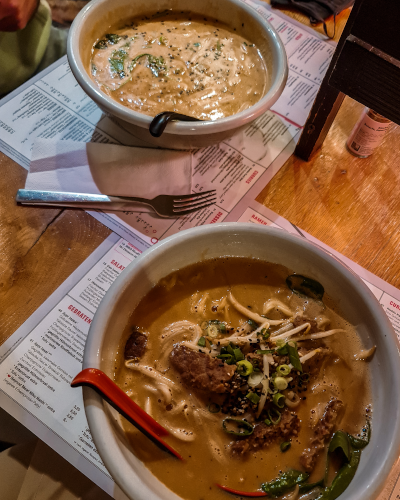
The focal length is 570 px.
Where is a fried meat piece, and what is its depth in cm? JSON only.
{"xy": [202, 370], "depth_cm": 43.3}
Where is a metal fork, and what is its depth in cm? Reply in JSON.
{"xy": [120, 201], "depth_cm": 55.9}
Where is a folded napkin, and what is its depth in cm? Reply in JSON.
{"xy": [109, 169], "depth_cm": 56.9}
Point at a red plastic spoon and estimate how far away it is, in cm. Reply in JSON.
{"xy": [124, 405], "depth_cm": 39.8}
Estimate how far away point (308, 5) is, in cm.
72.6
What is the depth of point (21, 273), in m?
0.524
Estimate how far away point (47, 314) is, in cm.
51.1
